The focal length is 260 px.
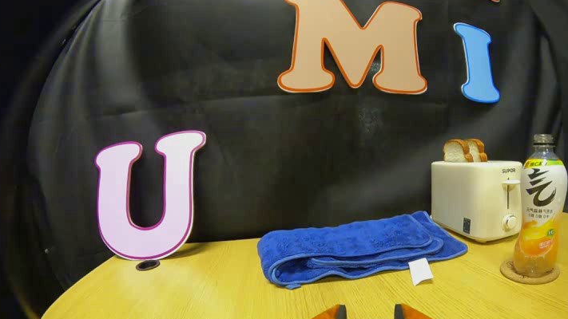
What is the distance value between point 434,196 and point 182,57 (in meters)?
0.705

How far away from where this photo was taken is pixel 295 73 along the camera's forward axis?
0.503 metres

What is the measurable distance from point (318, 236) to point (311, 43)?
0.438 metres

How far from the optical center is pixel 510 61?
53.0 centimetres

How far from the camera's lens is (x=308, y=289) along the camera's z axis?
0.292m

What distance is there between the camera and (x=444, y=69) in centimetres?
53.2

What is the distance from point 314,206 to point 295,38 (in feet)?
1.385

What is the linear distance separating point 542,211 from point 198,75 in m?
0.669

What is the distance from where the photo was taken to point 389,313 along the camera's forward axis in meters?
0.199

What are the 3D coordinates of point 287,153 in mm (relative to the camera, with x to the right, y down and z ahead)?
(8, -15, 552)

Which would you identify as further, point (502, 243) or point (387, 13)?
point (387, 13)

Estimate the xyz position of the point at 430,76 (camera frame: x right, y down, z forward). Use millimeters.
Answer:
(337, -249, 531)

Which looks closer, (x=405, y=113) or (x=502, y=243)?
(x=502, y=243)

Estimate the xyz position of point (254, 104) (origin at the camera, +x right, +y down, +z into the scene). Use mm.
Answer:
(-69, -132, 541)

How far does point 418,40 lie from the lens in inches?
20.42

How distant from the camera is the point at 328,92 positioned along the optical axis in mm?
531

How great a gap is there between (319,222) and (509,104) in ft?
2.245

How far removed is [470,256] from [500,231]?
0.094 m

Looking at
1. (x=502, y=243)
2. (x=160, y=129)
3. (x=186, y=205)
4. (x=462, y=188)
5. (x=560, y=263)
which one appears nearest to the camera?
(x=560, y=263)

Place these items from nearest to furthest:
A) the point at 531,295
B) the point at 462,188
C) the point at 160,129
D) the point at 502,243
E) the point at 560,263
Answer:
the point at 531,295, the point at 560,263, the point at 502,243, the point at 462,188, the point at 160,129

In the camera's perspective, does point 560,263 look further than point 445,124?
No

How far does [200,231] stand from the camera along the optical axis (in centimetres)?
56.4

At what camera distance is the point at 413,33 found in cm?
51.2
